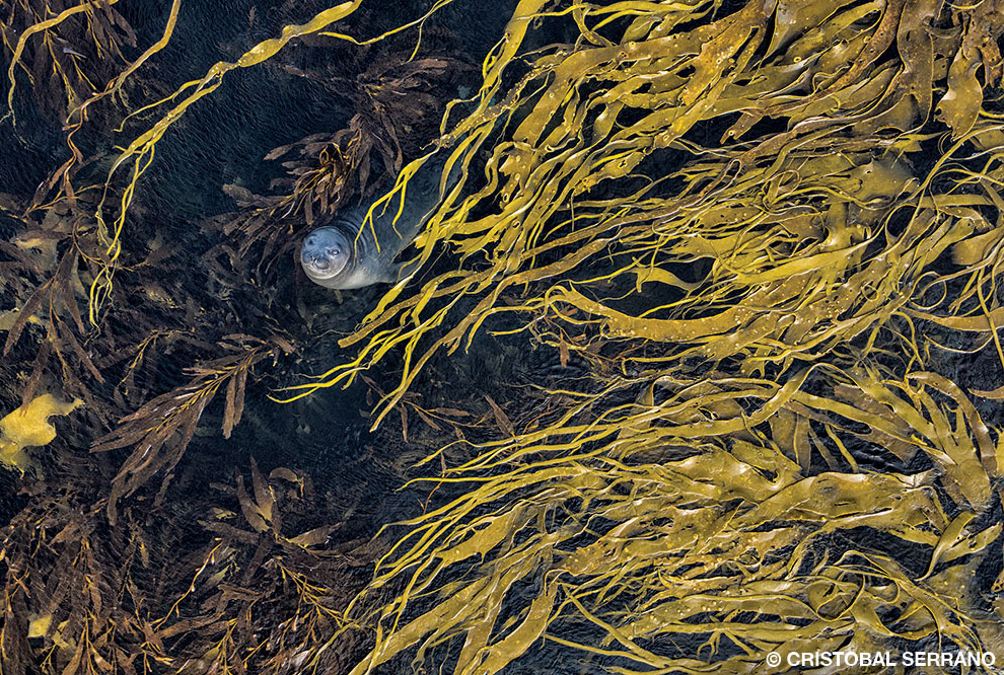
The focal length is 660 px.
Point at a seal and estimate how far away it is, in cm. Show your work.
Pixel: (377, 241)
Endpoints: (314, 282), (458, 166)
Size in the image = √((458 - 314)² + (282 - 166)²) = 185 px
Real size ≈ 85.0 cm
Depth = focal length × real size / size in the image = 660 × 85.0 / 185 = 303.2 cm
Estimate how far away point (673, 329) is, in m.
3.056
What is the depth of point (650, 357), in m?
3.089
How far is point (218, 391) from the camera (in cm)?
304.9
